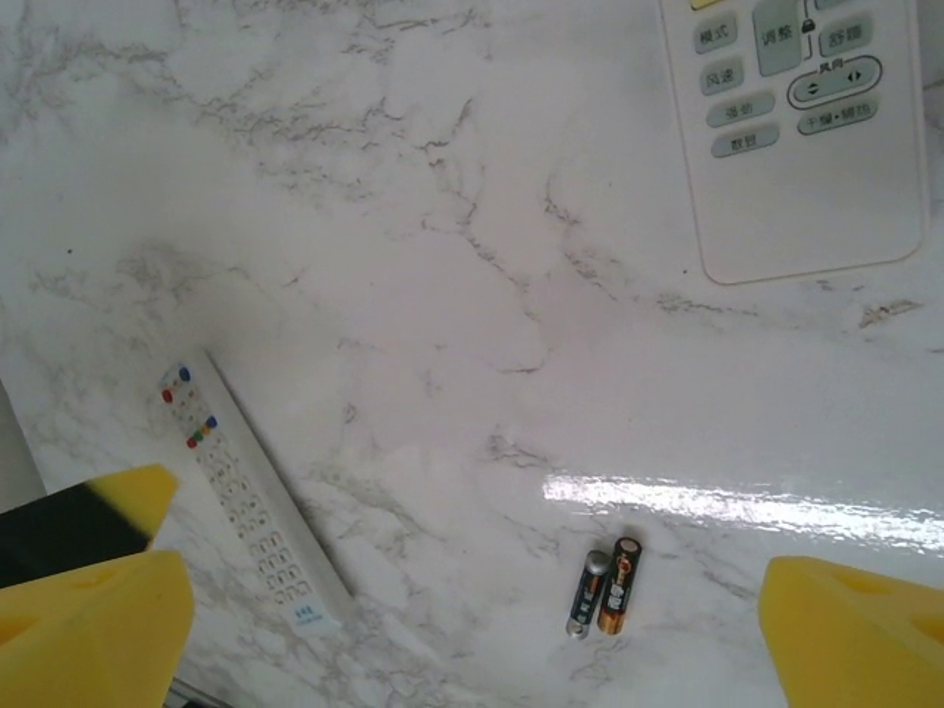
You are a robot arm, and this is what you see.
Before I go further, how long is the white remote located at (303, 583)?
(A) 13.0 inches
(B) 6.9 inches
B
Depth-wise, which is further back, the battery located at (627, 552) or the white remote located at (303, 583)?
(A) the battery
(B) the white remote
B
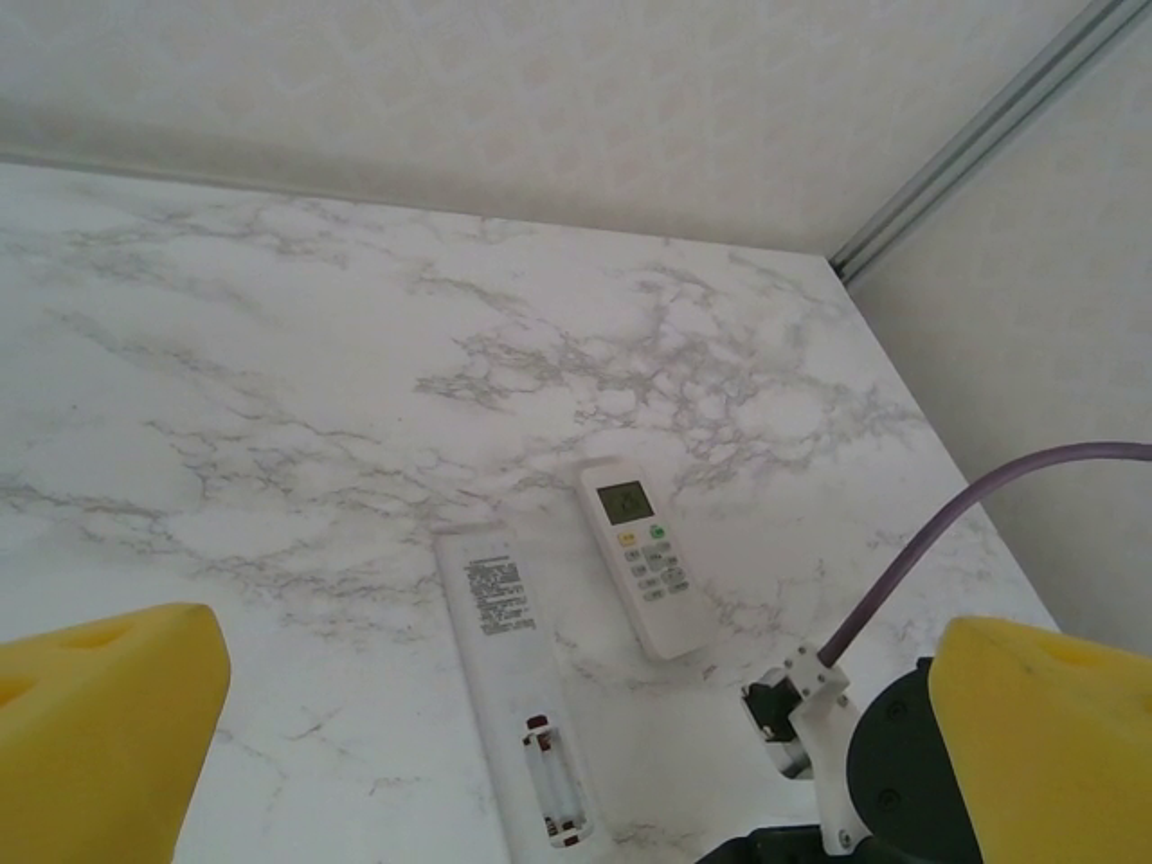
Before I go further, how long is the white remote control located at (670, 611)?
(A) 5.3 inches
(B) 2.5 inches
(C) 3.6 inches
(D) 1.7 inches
A
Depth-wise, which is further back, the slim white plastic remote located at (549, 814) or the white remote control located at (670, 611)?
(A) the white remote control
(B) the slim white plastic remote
A
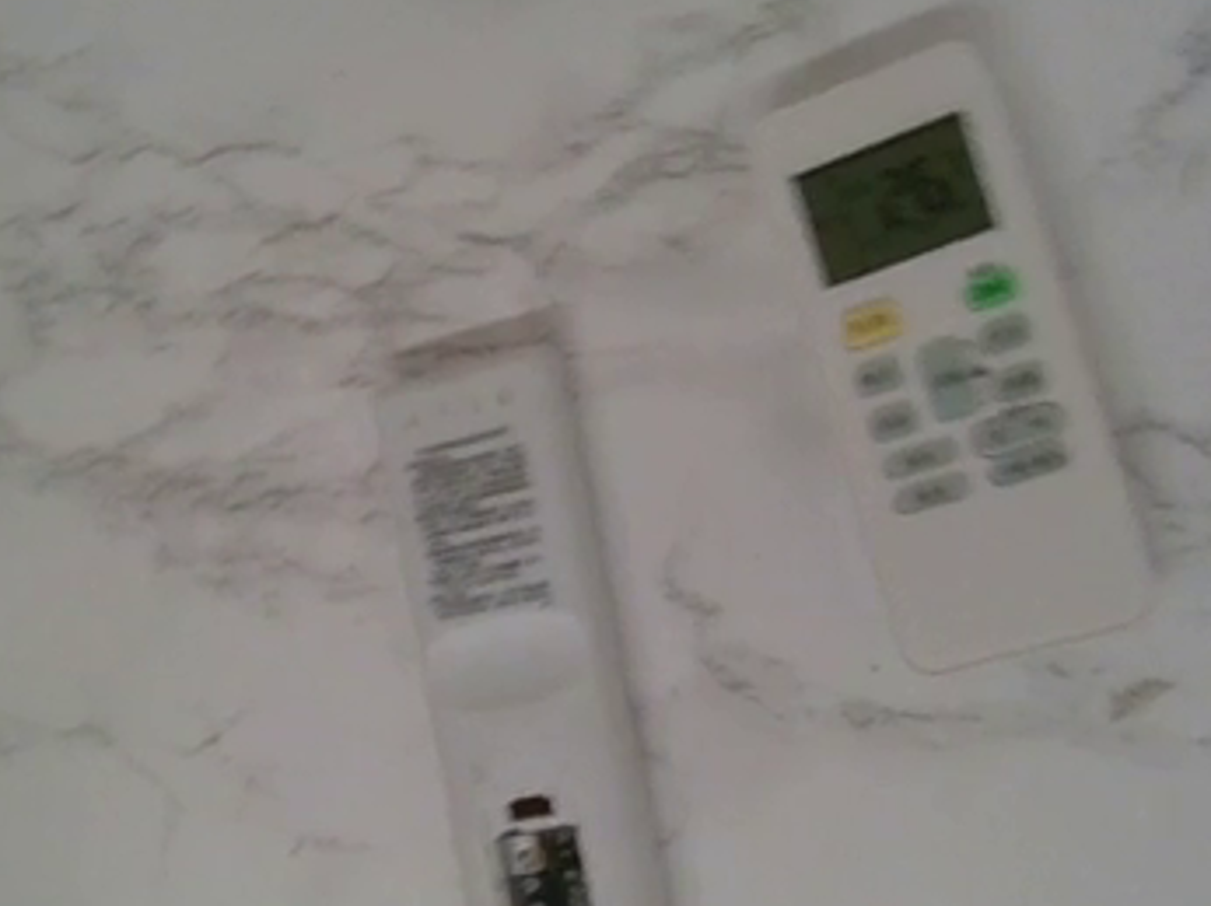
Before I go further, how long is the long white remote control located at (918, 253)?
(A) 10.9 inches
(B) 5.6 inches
B
